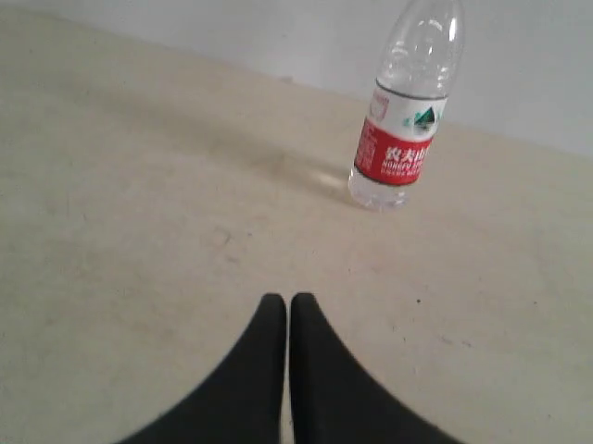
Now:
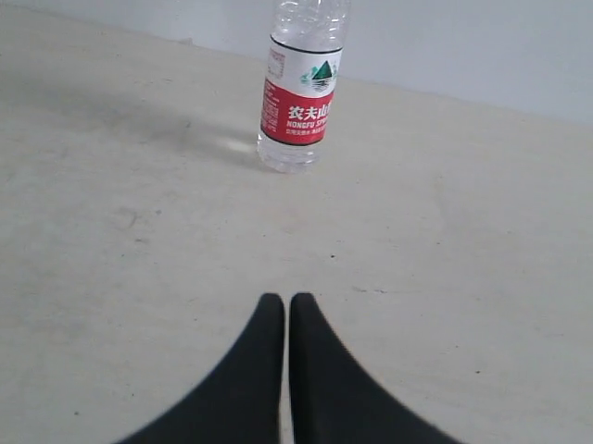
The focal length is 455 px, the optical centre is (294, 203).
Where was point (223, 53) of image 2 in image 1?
[320, 92]
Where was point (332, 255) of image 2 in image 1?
[418, 300]
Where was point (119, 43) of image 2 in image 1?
[226, 76]
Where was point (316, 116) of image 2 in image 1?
[413, 158]
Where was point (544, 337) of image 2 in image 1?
out of view
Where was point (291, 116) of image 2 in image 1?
[388, 156]
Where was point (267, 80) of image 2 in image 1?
[367, 120]
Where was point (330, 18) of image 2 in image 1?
[439, 67]
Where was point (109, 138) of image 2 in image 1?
[211, 161]
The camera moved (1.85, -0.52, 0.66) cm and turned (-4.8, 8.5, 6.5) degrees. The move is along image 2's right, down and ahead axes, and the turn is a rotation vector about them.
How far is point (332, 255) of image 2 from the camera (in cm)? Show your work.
In image 1: (418, 300)
Lens distortion: small
Without the rotation = (418, 300) rotated by (4.8, -8.5, -6.5) degrees = (354, 248)
Disparity in x = 354 − 332 = 22 px
Pixels from centre = 354 − 294 = 60 px
Depth = (focal length × move right − pixels from centre × move ahead) ÷ disparity = (455 × 1.85 − 60 × 0.66) ÷ 22 = (841.75 − 39.6) ÷ 22 = 802.15 ÷ 22 = 36.5 cm
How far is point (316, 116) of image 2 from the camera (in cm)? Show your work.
In image 1: (413, 158)
Lens distortion: small
Without the rotation = (413, 158) rotated by (4.8, -8.5, -6.5) degrees = (336, 112)
Disparity in x = 336 − 316 = 20 px
Pixels from centre = 336 − 294 = 42 px
Depth = (focal length × move right − pixels from centre × move ahead) ÷ disparity = (455 × 1.85 − 42 × 0.66) ÷ 20 = (841.75 − 27.72) ÷ 20 = 814.03 ÷ 20 = 40.7 cm
